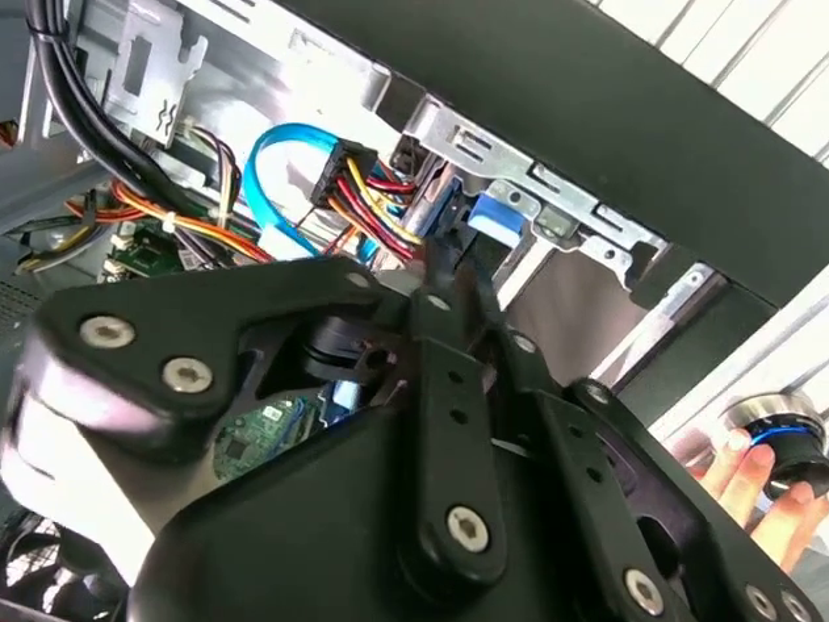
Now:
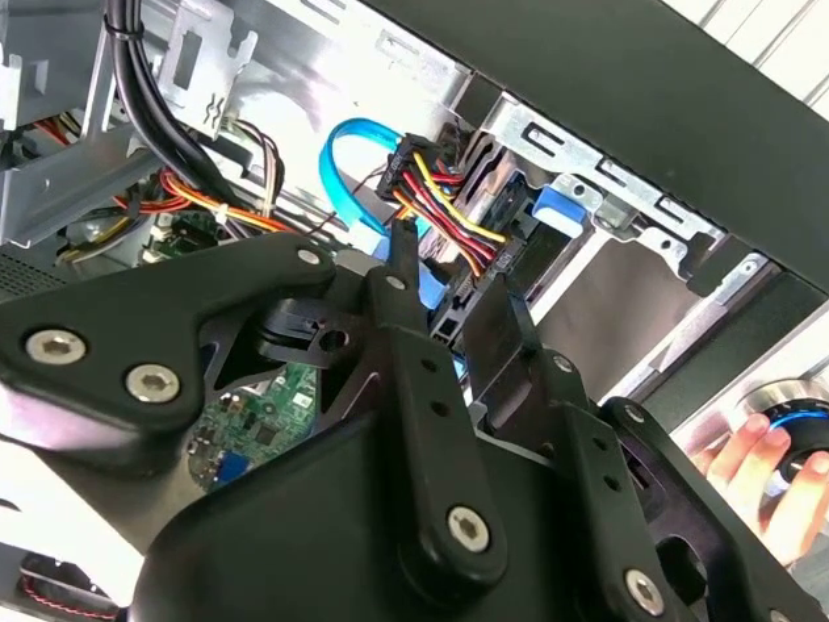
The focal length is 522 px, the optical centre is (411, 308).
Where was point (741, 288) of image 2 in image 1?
[689, 300]
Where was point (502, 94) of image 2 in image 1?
[425, 96]
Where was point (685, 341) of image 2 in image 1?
[636, 355]
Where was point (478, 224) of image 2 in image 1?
[414, 232]
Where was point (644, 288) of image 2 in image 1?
[598, 302]
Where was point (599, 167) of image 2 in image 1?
[531, 173]
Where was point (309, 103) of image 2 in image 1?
[273, 111]
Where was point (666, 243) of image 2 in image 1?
[610, 253]
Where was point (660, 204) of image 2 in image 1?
[596, 211]
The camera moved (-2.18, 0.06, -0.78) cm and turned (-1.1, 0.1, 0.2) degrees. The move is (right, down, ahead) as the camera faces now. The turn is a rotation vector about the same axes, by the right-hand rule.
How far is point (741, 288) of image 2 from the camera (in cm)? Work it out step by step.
In image 1: (689, 300)
Lens distortion: small
Corrected for the turn = (689, 300) rotated by (1.1, -0.1, -0.2) degrees = (688, 289)
Parallax in x = 688 − 741 = -53 px
Pixels from centre = 688 − 411 = 277 px
Depth = (focal length × move right − pixels from centre × move ahead) ÷ parallax = (522 × (-2.18) − 277 × (-0.78)) ÷ (-53) = (-1137.96 − (-216.06)) ÷ (-53) = -921.9 ÷ (-53) = 17.4 cm
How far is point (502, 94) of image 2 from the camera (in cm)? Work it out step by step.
In image 1: (425, 96)
Lens distortion: small
Corrected for the turn = (425, 96) rotated by (1.1, -0.1, -0.2) degrees = (423, 84)
Parallax in x = 423 − 502 = -79 px
Pixels from centre = 423 − 411 = 12 px
Depth = (focal length × move right − pixels from centre × move ahead) ÷ parallax = (522 × (-2.18) − 12 × (-0.78)) ÷ (-79) = (-1137.96 − (-9.36)) ÷ (-79) = -1128.6 ÷ (-79) = 14.3 cm
